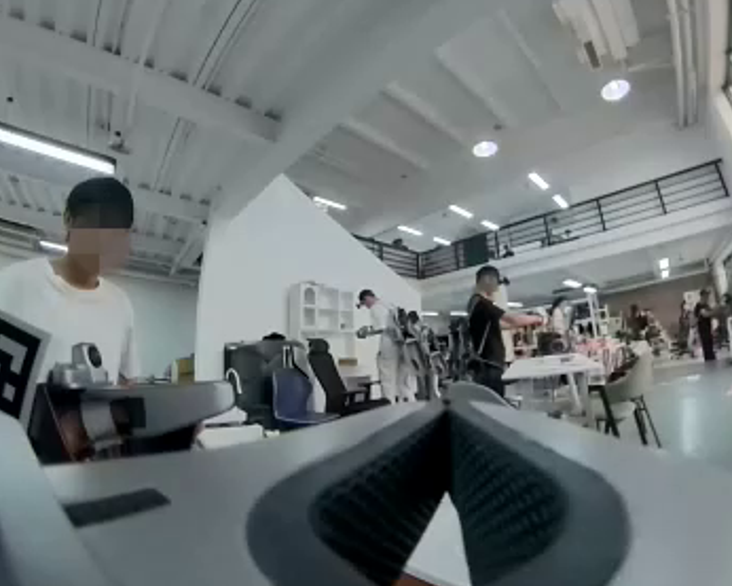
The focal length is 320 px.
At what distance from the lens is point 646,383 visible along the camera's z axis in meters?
1.380

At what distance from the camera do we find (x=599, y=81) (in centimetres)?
397.7

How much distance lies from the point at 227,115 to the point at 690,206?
671.8cm

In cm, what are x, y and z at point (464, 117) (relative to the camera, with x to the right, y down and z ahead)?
(195.8, -372.8, 585.6)

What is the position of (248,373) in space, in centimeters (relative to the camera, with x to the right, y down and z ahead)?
(-109.9, 75.0, 303.6)

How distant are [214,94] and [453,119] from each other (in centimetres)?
548.2

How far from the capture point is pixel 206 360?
10.341 feet

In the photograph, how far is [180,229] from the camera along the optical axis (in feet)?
14.438

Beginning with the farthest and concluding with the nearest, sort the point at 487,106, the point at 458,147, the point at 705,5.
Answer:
the point at 458,147 > the point at 487,106 > the point at 705,5

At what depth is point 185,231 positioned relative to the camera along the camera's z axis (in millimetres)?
4470

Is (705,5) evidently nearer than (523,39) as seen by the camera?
Yes

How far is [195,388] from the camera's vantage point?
0.723 feet

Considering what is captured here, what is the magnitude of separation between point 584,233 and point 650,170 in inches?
74.52

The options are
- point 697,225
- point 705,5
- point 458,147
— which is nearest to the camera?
point 705,5

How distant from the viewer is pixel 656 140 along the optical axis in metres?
4.046

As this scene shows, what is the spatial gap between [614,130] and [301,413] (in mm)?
7184

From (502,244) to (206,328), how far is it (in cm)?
609.6

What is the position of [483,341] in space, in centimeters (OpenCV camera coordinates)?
(90.9, 40.8, 241.5)

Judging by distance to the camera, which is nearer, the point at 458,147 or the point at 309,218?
the point at 309,218

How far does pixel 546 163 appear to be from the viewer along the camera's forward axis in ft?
18.737

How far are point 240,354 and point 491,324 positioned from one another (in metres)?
2.331

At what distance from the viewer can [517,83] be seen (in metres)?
4.655

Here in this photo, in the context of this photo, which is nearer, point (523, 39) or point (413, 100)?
point (523, 39)
